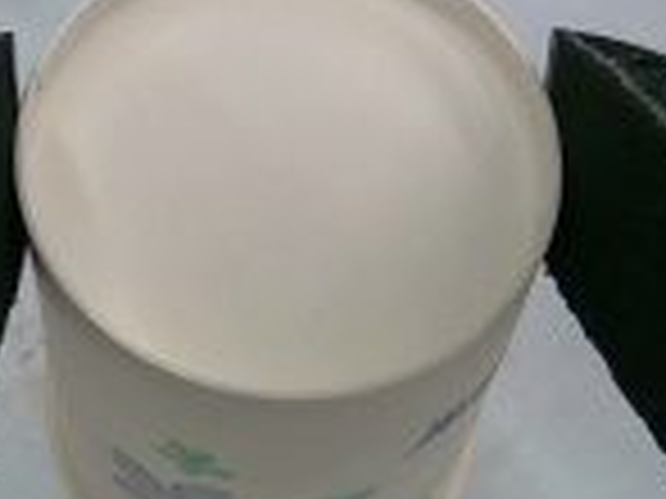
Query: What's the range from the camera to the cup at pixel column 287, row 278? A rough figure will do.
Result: 0.09m
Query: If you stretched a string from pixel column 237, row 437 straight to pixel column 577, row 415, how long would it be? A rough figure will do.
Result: 0.21m
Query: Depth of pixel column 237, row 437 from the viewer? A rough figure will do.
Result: 0.09m
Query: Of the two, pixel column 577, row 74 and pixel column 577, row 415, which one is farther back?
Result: pixel column 577, row 415
